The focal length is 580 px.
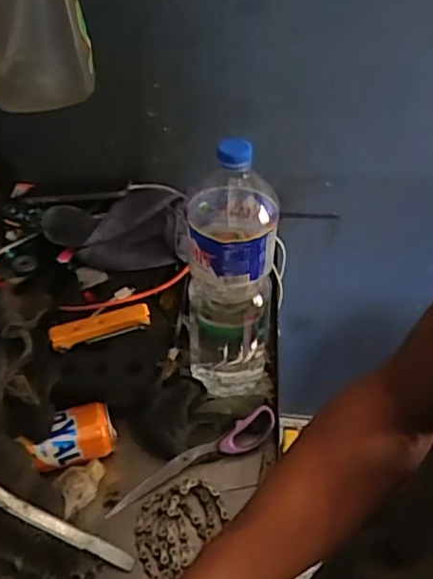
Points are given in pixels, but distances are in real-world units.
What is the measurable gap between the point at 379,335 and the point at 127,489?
0.624 m

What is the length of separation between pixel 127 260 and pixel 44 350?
152 mm

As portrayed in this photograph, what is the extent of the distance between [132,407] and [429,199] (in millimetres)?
567

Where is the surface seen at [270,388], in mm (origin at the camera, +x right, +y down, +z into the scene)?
(65, 119, 702)

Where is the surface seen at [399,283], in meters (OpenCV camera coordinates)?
(0.320, -0.010, 1.011)

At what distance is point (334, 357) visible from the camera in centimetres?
111.2

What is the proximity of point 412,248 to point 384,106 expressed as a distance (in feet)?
0.838

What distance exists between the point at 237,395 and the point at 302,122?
40.9 cm

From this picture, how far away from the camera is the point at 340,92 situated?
0.811 meters

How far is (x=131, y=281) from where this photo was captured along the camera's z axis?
71.4cm

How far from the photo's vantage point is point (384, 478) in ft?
1.389

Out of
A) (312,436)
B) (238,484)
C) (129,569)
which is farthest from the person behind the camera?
(238,484)

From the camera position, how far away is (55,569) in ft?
1.686

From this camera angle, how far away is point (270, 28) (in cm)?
72.9

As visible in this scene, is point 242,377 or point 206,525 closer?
point 206,525

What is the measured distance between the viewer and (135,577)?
54.3 centimetres

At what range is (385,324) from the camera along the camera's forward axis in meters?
1.062

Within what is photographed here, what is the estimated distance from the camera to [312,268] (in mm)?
986

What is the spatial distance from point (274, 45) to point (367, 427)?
532 mm

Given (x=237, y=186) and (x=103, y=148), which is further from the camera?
(x=103, y=148)

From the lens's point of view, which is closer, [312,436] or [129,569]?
[312,436]

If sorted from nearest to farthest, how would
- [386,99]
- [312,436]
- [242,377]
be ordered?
1. [312,436]
2. [242,377]
3. [386,99]

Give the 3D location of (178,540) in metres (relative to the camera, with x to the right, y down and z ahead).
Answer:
(-0.036, 0.241, 0.562)
